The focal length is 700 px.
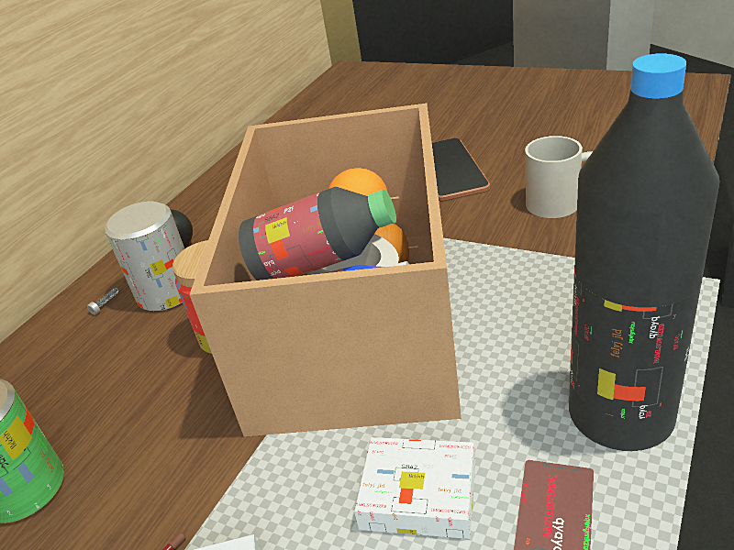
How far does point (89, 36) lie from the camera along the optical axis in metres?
0.884

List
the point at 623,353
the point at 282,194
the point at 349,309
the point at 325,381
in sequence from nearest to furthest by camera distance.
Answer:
the point at 623,353 < the point at 349,309 < the point at 325,381 < the point at 282,194

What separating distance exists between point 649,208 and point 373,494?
11.55 inches

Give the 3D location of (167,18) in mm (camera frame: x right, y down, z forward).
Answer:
(-284, -365, 997)

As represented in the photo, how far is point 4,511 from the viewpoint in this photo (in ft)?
1.944

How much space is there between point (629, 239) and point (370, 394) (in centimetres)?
26.2

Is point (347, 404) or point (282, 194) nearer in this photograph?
point (347, 404)

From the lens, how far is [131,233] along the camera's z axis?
2.468 ft

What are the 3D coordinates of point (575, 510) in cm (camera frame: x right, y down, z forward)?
(16.0, 18.1, 53.7)

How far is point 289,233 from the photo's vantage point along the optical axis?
1.922ft

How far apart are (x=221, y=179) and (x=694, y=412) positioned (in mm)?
731

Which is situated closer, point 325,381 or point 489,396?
point 325,381

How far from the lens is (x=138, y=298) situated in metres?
0.811

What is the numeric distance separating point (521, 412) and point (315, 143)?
371mm

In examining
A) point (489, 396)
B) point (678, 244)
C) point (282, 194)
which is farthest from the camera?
point (282, 194)

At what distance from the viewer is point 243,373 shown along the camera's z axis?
59.6cm

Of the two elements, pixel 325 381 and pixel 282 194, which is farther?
pixel 282 194

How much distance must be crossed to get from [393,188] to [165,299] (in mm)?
292

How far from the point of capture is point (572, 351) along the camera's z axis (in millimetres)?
568

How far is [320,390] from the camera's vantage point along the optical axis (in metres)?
0.606

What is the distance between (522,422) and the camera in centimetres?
61.3

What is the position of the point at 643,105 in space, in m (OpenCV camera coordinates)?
(0.168, -0.103, 0.426)

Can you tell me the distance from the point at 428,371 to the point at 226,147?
702 mm
